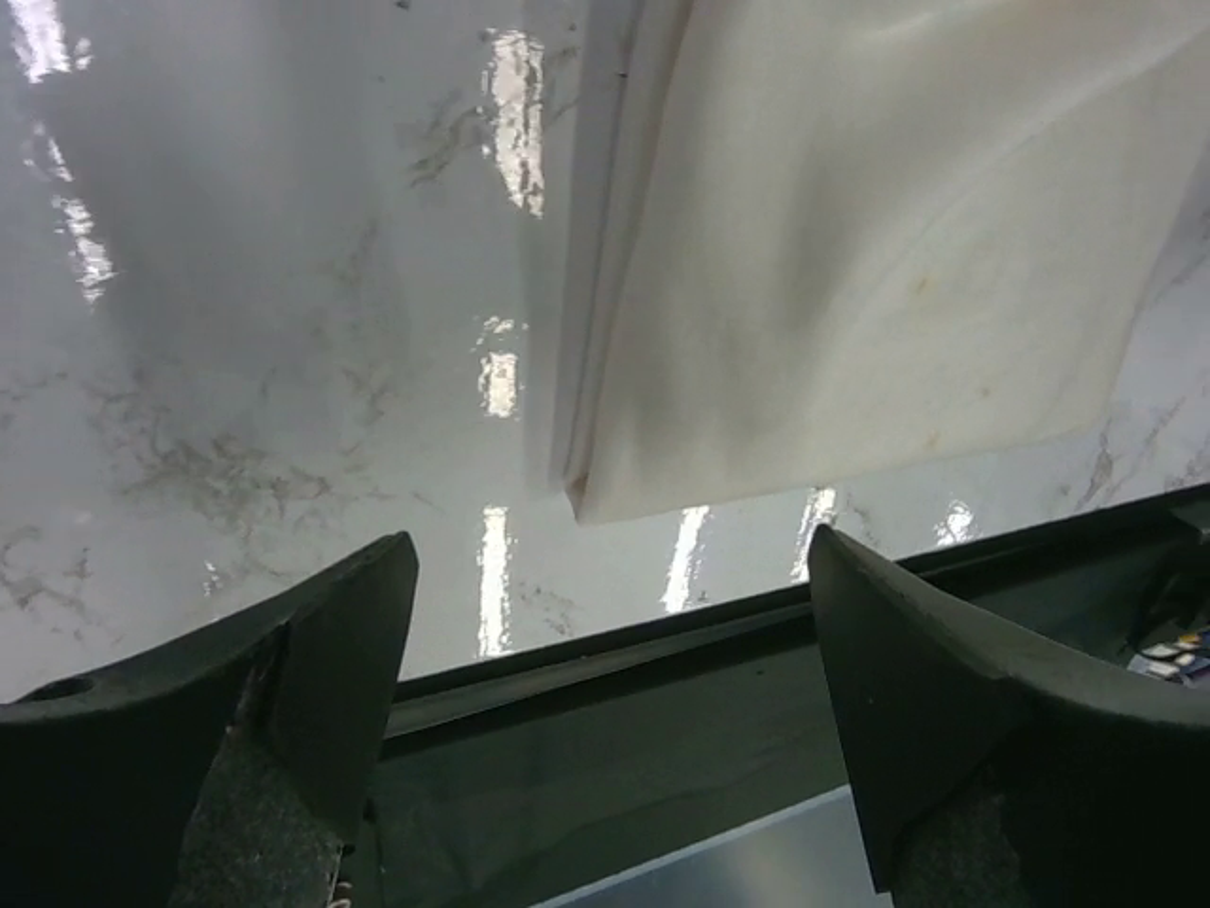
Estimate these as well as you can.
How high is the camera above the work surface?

0.154 m

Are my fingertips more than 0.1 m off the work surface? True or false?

false

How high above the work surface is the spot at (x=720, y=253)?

0.021 m

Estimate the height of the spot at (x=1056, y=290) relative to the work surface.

0.026 m

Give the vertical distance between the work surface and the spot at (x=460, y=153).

0.000 m

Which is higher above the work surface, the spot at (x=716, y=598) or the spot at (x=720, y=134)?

the spot at (x=720, y=134)

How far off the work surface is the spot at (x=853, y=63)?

0.020 m

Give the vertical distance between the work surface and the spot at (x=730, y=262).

0.022 m

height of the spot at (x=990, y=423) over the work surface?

0.028 m

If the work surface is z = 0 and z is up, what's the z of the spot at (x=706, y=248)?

0.021 m

